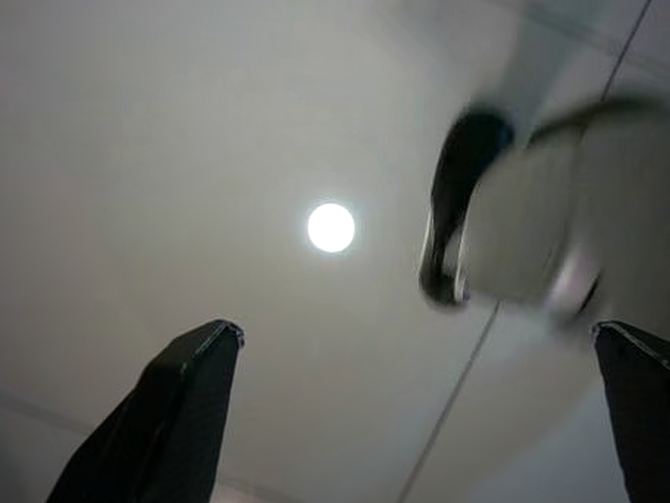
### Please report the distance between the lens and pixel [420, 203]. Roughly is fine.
56 cm

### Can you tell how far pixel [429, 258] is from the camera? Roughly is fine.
57 cm

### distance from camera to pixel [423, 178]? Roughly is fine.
56 cm

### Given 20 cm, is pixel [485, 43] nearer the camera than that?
no

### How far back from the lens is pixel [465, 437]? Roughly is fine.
61 cm

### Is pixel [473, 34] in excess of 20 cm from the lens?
yes

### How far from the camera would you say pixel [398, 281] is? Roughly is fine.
58 cm

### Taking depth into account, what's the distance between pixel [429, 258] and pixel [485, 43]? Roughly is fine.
20 cm

